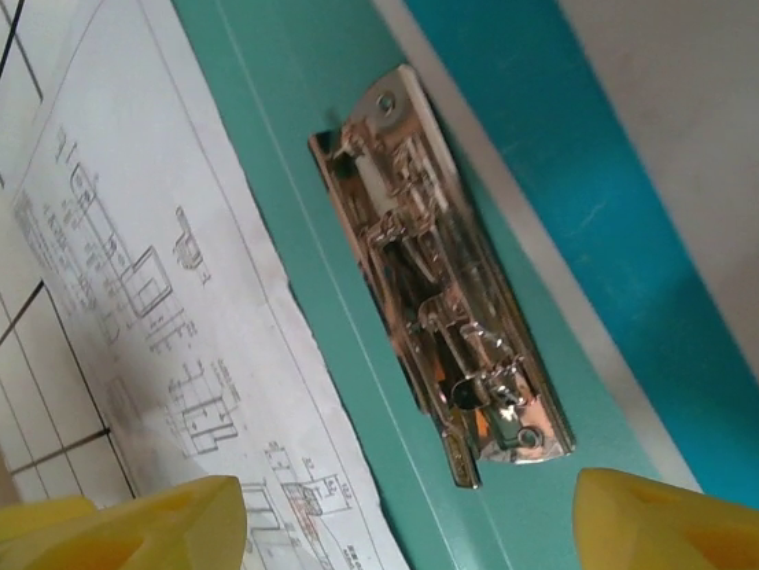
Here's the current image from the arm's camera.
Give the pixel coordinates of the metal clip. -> <430, 283>
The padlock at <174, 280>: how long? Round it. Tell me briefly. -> I can't spot any padlock.
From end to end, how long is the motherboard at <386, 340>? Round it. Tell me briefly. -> I'd need a view that shows the motherboard, and this one doesn't.
